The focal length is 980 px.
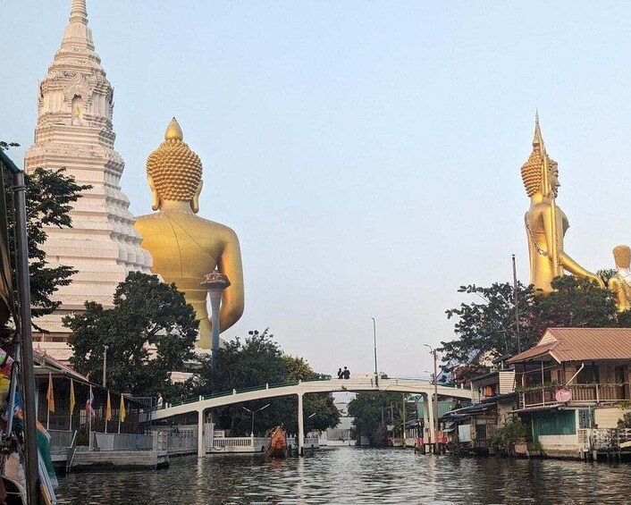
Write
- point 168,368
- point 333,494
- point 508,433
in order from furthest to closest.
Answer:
point 168,368 > point 508,433 > point 333,494

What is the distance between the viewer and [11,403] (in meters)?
9.01

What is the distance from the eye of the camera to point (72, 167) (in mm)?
73562

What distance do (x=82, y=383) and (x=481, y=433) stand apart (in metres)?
28.0

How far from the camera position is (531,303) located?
6812 cm

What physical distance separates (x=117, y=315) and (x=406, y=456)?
18269mm

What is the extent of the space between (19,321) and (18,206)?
106 cm

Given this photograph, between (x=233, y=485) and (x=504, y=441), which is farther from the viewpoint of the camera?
(x=504, y=441)

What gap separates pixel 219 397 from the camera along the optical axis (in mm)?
61312

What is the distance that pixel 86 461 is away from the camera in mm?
35844

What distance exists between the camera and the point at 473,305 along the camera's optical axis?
218 feet

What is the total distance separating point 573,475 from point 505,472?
12.0 ft

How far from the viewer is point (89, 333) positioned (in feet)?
184

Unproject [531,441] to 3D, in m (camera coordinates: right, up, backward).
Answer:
(10.22, -8.93, -46.28)

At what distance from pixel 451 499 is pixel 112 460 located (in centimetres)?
1934

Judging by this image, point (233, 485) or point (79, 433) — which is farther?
point (79, 433)

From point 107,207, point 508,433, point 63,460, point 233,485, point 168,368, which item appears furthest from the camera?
point 107,207

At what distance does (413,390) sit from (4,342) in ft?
177

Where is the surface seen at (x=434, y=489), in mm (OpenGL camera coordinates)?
(2934, -5825, -24047)

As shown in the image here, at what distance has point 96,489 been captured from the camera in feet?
82.5

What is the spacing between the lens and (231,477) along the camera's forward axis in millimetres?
31719

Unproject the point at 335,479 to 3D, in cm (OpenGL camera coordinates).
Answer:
(62, -697, -3000)

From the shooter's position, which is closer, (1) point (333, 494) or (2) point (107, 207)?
(1) point (333, 494)
